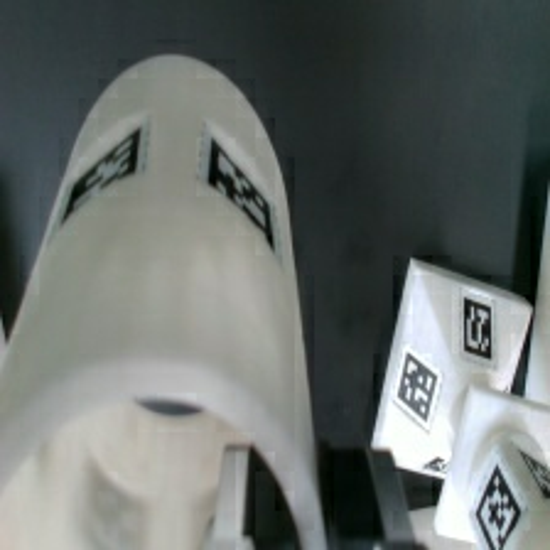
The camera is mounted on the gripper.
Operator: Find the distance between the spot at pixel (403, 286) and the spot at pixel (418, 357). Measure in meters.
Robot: 0.03
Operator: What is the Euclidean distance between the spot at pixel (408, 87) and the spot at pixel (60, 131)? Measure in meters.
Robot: 0.20
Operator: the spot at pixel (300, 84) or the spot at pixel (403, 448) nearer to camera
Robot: spot at pixel (300, 84)
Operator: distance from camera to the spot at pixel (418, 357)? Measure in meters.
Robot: 0.26
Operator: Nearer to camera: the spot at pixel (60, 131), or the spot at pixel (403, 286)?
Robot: spot at pixel (60, 131)
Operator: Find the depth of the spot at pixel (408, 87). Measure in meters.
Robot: 0.23
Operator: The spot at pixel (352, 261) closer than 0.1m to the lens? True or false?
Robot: False.
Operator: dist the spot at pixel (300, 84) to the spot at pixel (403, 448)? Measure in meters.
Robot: 0.15
